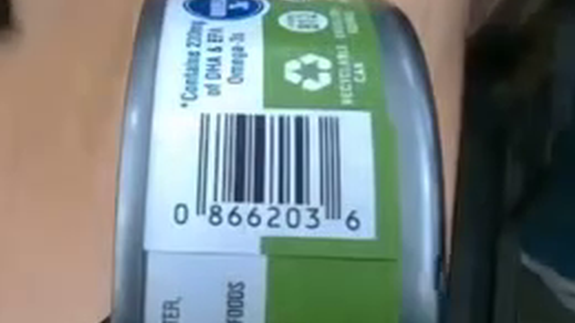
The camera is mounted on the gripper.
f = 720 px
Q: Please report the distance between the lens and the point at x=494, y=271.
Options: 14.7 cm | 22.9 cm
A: 22.9 cm
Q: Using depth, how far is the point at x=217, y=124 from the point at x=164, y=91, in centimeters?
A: 0.7 cm
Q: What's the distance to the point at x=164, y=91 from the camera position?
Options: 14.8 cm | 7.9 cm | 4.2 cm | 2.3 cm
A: 7.9 cm
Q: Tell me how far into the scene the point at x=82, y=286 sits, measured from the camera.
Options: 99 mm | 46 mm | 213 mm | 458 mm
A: 213 mm
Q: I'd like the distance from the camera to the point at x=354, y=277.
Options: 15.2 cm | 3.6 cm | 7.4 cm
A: 7.4 cm
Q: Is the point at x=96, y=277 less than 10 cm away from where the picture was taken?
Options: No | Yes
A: No
